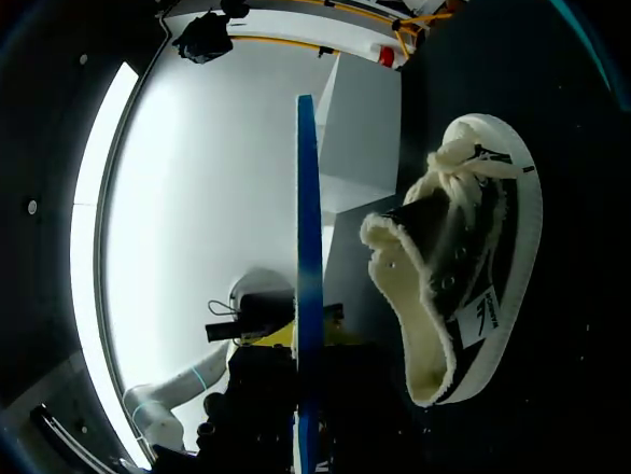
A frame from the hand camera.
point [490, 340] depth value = 11.0 centimeters.
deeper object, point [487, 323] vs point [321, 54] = Point [321, 54].
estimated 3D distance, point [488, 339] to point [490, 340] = 0.3 centimeters.
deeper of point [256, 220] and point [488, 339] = Point [256, 220].
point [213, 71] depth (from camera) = 140.8 centimeters.
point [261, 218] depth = 155.2 centimeters.
